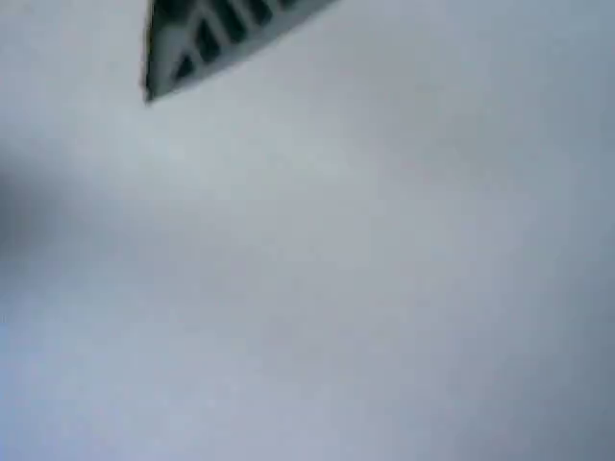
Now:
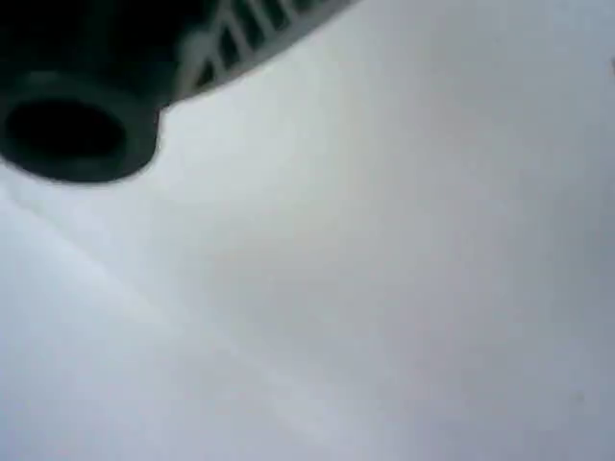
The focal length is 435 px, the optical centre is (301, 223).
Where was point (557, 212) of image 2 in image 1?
out of view
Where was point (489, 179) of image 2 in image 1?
out of view
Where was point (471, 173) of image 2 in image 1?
out of view
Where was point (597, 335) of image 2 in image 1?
out of view
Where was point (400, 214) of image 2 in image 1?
out of view
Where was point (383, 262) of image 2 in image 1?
out of view
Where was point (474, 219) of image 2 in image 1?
out of view
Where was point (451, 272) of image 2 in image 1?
out of view
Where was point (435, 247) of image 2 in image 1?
out of view
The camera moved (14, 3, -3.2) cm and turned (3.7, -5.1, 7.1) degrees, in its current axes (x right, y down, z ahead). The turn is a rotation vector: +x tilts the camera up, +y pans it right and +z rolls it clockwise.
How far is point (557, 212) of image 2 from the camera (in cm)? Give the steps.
Match in image 1: out of view, so can't triangulate
Depth: about 19.2 cm
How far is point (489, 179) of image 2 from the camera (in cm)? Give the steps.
Match in image 1: out of view, so can't triangulate
Depth: about 18.9 cm
